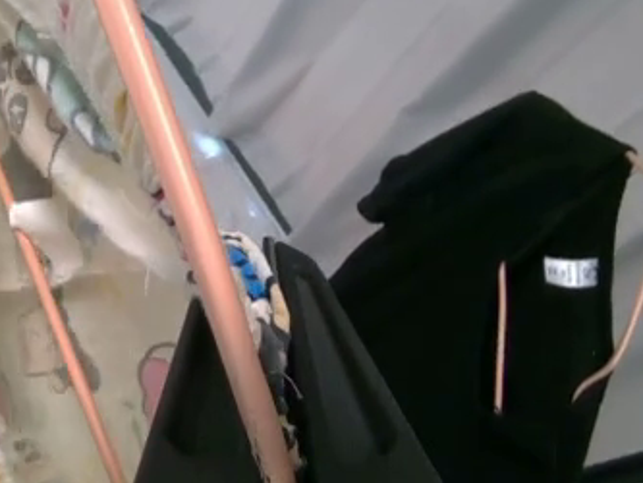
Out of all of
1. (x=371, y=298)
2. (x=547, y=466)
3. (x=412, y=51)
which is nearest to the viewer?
(x=547, y=466)

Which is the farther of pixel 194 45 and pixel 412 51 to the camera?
pixel 194 45

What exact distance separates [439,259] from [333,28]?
3.558ft

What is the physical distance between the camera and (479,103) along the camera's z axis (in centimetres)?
132.6

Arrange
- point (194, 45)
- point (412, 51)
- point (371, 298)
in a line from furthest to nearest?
1. point (194, 45)
2. point (412, 51)
3. point (371, 298)

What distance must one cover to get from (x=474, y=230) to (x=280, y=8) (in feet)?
3.782

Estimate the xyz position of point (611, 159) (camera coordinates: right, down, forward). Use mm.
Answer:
(203, -58, 498)

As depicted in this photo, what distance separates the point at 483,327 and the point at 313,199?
118.7 centimetres

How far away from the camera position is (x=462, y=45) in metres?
1.323

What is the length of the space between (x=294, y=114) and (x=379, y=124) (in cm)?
25.7

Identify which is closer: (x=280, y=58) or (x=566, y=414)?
(x=566, y=414)

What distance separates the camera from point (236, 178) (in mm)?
1714

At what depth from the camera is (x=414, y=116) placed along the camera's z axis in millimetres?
1418

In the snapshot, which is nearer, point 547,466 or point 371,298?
point 547,466

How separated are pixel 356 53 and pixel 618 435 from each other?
0.969m

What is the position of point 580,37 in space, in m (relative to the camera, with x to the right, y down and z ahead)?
(0.436, -0.350, 1.204)

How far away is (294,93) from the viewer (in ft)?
5.333

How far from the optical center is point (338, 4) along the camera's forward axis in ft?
4.846

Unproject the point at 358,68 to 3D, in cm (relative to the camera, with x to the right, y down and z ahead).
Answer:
(7.5, -39.2, 149.5)

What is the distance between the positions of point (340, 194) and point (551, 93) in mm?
492

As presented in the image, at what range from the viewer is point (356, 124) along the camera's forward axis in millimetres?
1527

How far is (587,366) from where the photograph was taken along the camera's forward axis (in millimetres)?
428

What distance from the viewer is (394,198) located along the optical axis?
0.670 meters
